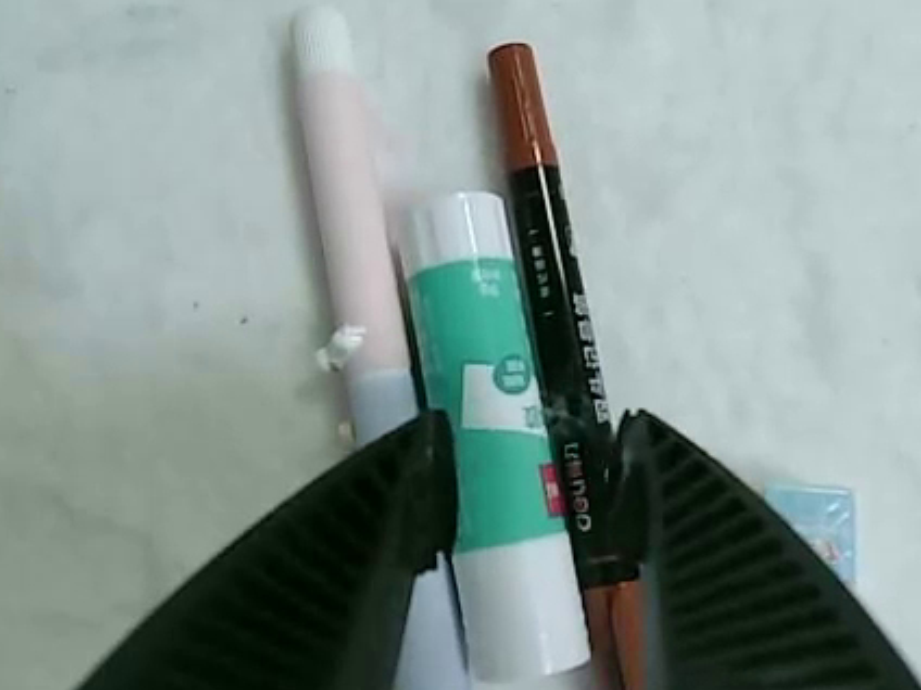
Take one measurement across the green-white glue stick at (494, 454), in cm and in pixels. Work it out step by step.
True span ≈ 8.4 cm
Endpoints: (449, 195), (534, 676)
Span in pixels = √((534 - 449)² + (676 - 195)²) = 488 px
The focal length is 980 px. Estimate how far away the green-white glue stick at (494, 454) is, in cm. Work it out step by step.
Distance = focal length × true span / span in pixels = 980 × 8.4 / 488 = 16.9 cm
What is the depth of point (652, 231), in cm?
19.2
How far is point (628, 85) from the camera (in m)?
0.198
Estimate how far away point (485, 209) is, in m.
0.176
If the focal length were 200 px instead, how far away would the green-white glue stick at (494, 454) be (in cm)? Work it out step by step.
Distance = focal length × true span / span in pixels = 200 × 8.4 / 488 = 3.4 cm
